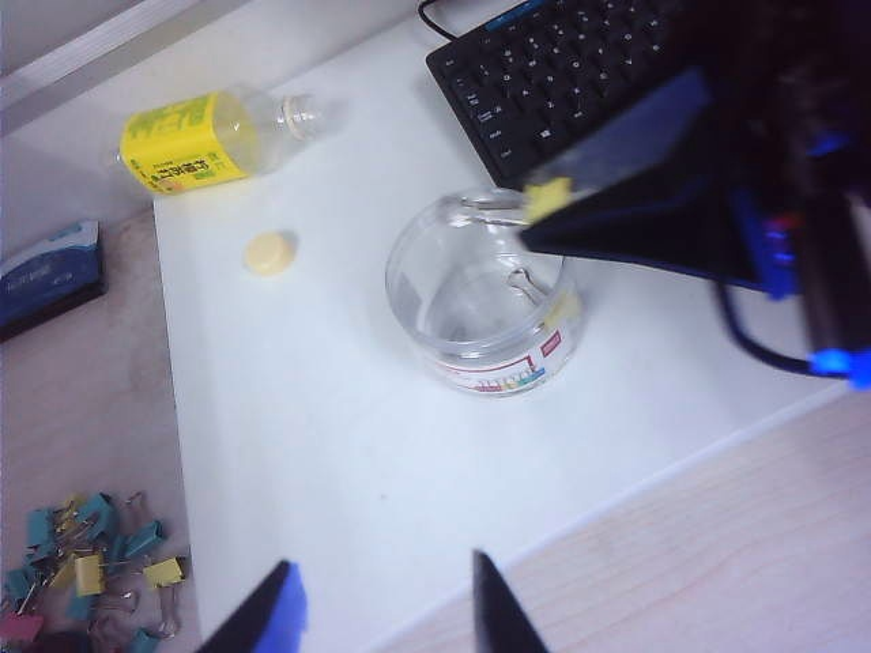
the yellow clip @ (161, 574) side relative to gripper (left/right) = Left.
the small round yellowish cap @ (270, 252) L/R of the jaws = Left.
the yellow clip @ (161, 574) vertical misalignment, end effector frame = Down: 27.0 centimeters.
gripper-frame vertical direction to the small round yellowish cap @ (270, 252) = Down.
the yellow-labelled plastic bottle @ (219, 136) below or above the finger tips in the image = Above.
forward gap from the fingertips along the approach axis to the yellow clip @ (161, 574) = 22.0 centimeters.
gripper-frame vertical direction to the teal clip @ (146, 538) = Down.
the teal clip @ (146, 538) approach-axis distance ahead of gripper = 24.4 centimeters.
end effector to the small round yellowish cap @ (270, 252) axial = 35.3 centimeters.
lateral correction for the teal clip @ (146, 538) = Left.
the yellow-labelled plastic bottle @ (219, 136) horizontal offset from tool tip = Left: 16.7 centimeters.
